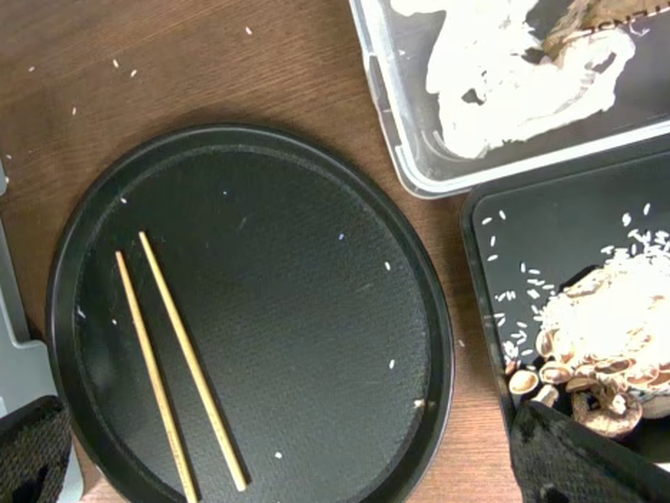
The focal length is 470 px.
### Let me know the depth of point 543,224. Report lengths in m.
Approximately 0.330 m.

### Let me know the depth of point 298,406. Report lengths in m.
Approximately 0.377 m.

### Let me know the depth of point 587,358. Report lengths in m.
Approximately 0.324 m.

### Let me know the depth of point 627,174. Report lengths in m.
Approximately 0.317 m.

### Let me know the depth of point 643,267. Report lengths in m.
Approximately 0.318 m.

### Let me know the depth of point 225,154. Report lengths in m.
Approximately 0.373 m.

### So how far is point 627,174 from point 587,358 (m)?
0.123 m

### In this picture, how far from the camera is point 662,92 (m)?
About 0.306 m from the camera.

